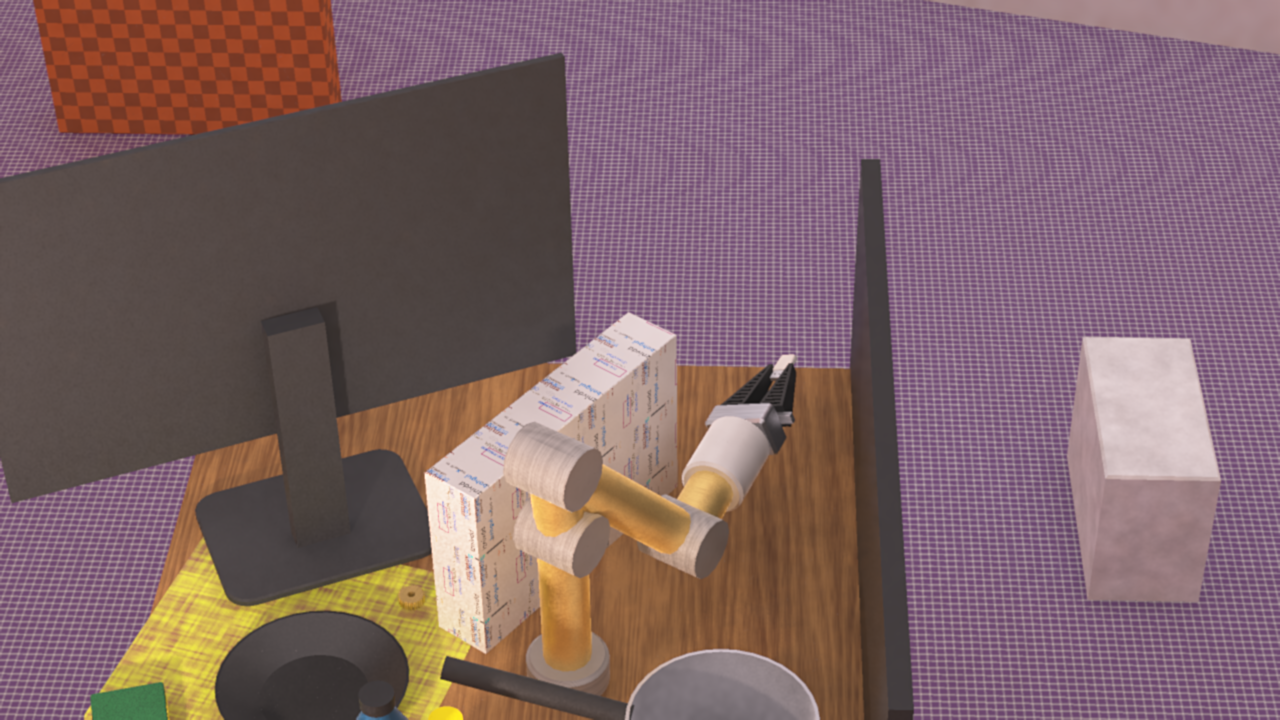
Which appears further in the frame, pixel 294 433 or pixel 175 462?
pixel 175 462

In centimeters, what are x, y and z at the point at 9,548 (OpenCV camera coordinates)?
(-95.6, 28.6, 361.9)

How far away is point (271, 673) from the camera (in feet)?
7.415

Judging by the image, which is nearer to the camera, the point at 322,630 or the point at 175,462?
the point at 322,630

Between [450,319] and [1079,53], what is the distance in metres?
2.632

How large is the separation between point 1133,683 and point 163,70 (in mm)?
2126

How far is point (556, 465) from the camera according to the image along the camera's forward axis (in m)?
2.043

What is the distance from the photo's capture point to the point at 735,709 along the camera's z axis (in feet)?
7.193

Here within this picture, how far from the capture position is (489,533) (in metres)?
2.200

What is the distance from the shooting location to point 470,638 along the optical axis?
2284 millimetres

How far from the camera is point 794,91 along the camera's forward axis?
4579 millimetres

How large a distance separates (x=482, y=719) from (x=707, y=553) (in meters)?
0.260

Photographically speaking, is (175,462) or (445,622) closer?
(445,622)

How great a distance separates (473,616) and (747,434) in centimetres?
31.5

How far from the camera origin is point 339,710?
7.291 feet

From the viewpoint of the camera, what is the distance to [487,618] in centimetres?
225.7

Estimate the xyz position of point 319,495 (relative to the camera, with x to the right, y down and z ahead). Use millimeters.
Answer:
(-316, 134, 2355)
